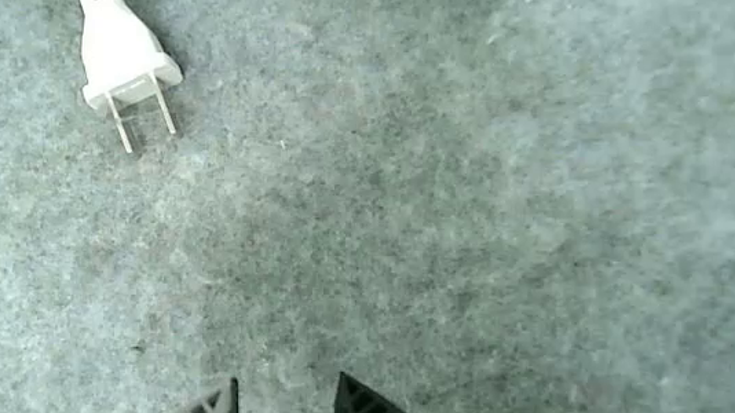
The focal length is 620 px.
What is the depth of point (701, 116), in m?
0.116
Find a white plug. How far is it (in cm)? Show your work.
Pixel: (127, 64)
Edge pixels: (86, 80), (152, 35)
Span in the image = sqrt((152 - 86)^2 + (80 - 35)^2) = 80 px
Physical span ≈ 1.7 cm
Depth = focal length * physical span / span in the image = 620 * 1.7 / 80 = 13.2 cm
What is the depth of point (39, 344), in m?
0.142
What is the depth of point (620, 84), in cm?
11.8
